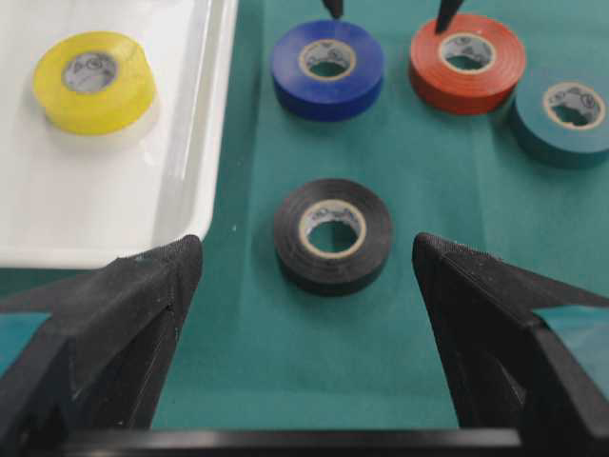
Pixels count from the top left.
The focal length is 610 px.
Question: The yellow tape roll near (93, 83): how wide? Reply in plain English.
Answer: 0.071 m or so.

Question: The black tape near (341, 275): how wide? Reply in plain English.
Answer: 0.064 m or so.

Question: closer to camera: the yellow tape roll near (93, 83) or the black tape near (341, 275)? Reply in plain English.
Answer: Pretty sure it's the black tape.

